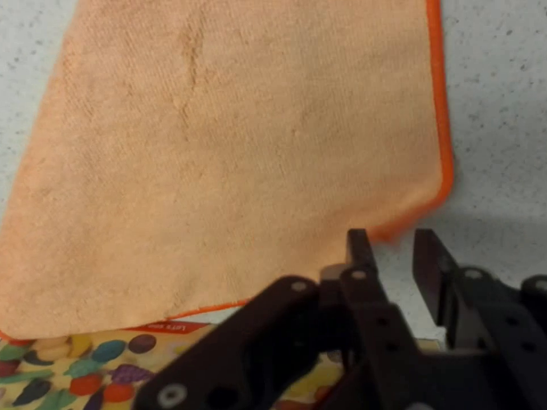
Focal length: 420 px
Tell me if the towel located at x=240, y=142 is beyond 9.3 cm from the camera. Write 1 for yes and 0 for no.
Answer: 1
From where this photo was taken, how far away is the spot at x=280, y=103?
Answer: 20.6 cm
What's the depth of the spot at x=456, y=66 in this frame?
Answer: 19.3 cm
